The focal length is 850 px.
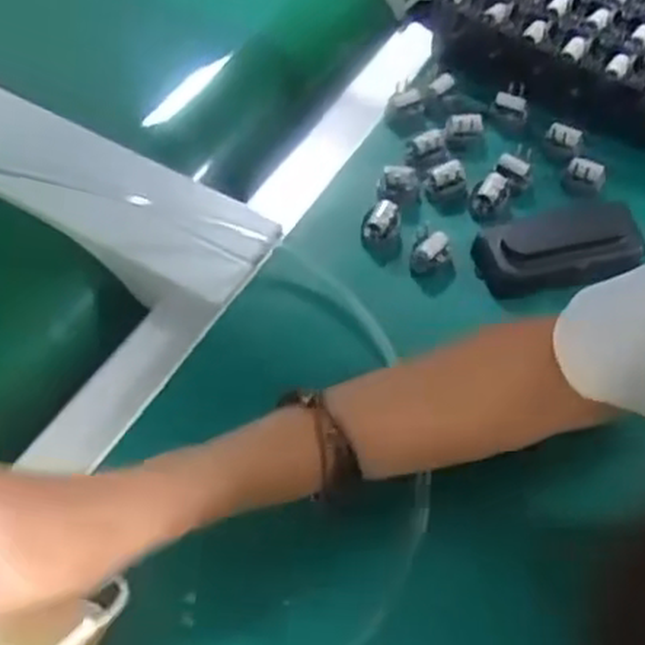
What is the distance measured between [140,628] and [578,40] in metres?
0.480

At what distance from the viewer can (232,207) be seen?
1.927ft

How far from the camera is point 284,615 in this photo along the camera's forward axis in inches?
17.40

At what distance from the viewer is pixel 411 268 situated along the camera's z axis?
55.7 centimetres

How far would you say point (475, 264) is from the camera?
1.834ft

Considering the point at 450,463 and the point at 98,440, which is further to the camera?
the point at 98,440

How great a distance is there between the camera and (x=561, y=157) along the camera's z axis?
1.986 ft

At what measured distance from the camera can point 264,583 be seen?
0.450 meters

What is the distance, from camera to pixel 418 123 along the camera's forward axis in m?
0.628

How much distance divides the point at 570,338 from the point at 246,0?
544mm

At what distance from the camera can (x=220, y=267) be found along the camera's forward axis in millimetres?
567

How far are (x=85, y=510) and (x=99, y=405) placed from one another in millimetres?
186

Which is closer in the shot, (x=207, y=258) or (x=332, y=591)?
(x=332, y=591)

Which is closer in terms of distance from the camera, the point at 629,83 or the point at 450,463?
the point at 450,463

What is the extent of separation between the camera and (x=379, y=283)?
1.807 ft

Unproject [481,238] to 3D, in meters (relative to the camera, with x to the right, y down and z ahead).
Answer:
(0.103, -0.056, 0.554)

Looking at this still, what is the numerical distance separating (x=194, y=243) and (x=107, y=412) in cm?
12.6

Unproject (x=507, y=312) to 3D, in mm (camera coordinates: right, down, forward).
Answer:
(117, -7, 541)

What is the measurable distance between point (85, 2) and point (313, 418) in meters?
0.617

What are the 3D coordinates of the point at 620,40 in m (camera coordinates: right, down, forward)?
(0.214, -0.203, 0.605)

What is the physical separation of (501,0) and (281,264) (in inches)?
10.50
